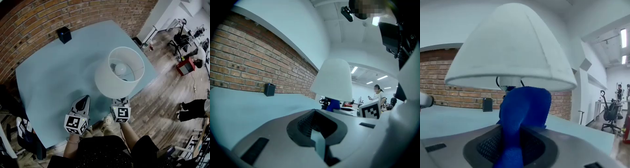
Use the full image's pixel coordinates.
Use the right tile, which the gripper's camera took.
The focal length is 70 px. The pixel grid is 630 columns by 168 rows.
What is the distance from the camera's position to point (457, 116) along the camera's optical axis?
32.7cm

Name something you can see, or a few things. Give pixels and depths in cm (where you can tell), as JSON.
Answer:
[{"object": "shade", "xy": [510, 49]}, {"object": "blue cloth", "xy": [522, 109], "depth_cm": 10.2}]

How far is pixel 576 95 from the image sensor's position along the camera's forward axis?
1.255 m

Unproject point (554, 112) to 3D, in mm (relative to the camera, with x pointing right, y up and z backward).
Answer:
(493, -445, -1080)

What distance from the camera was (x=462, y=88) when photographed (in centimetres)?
56.0

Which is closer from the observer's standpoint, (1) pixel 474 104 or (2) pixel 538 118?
(2) pixel 538 118

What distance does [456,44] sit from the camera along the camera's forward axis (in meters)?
0.481

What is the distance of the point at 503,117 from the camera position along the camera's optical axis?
0.307ft

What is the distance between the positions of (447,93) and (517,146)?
2.966 ft

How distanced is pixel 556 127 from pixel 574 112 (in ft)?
3.891

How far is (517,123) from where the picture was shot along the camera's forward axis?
92 mm

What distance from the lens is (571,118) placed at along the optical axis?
1255 mm

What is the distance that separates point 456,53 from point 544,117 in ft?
3.375

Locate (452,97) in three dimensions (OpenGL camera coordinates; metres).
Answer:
(-0.762, -0.131, -0.494)

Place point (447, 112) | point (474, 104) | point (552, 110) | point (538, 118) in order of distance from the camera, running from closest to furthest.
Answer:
point (538, 118)
point (447, 112)
point (474, 104)
point (552, 110)

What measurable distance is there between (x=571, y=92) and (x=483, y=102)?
1541mm

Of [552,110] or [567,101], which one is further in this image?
[567,101]

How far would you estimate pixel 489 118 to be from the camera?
1.386ft
